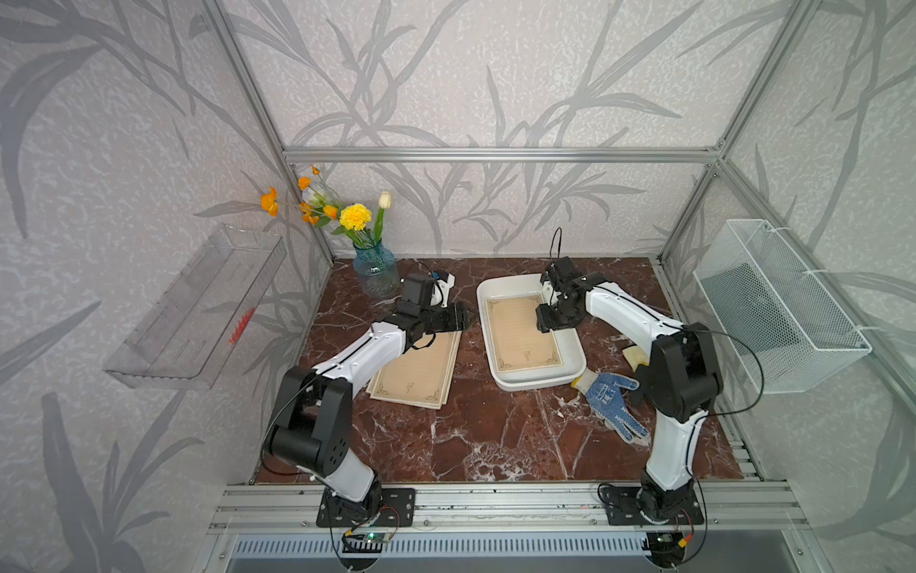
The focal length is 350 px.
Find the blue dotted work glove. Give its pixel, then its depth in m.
(604, 391), 0.917 m
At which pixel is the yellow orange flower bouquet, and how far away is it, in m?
(317, 202), 1.017 m
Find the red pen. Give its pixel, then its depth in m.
(244, 320), 0.679 m
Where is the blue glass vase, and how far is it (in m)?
(375, 268), 1.038 m
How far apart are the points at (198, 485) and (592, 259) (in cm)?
120.7
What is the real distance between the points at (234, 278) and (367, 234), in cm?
33.1
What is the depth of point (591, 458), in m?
0.822
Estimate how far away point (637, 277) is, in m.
1.187
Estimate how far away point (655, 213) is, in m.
1.143
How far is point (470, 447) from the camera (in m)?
0.835
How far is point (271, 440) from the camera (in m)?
0.459
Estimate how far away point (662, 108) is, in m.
0.890
